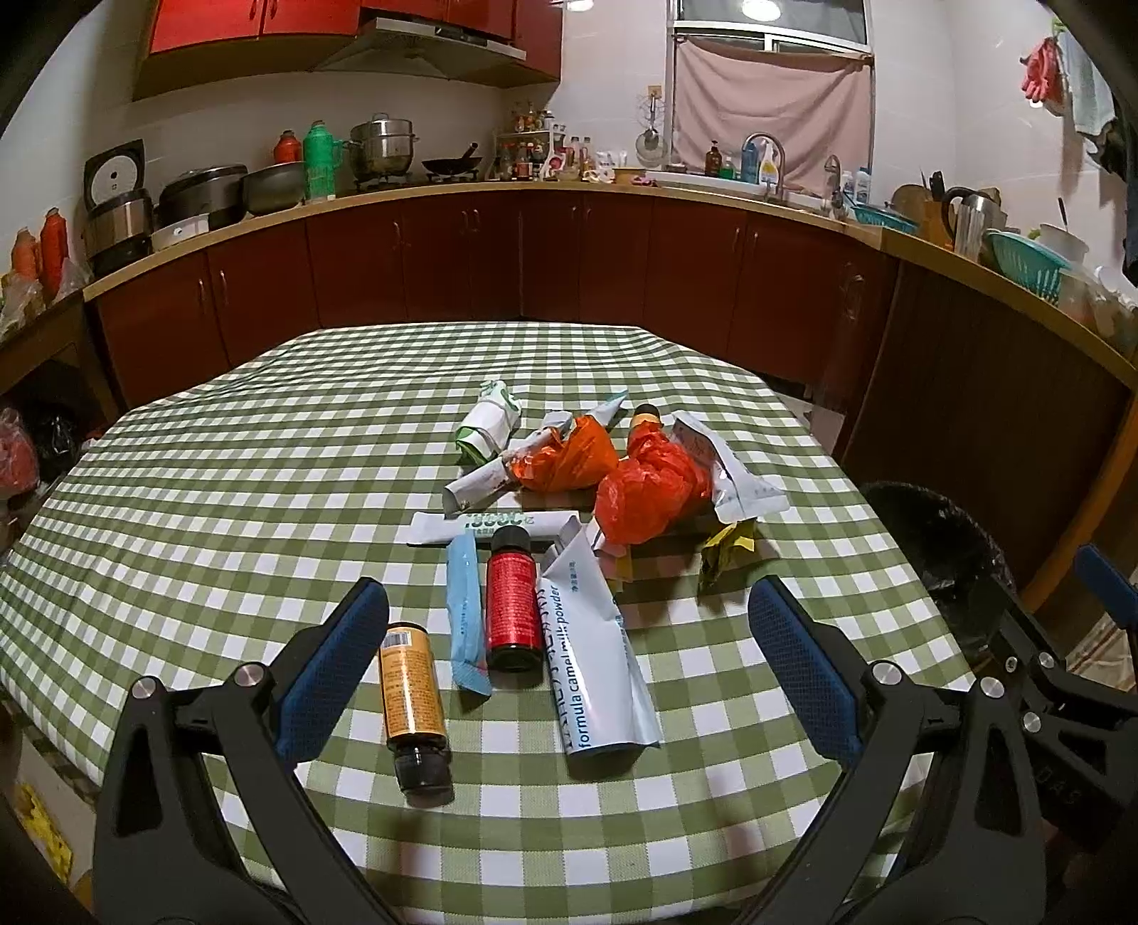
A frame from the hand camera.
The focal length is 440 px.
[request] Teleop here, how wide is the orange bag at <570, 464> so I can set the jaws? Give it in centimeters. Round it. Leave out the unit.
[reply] 3
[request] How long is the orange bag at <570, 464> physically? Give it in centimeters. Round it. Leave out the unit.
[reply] 6
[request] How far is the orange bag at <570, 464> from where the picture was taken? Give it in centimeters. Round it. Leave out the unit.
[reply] 25
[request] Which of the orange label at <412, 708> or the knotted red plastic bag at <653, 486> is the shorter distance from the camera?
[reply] orange label
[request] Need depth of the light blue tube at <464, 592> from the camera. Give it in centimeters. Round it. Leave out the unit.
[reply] 20
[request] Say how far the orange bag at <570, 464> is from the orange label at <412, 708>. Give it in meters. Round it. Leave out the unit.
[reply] 0.15
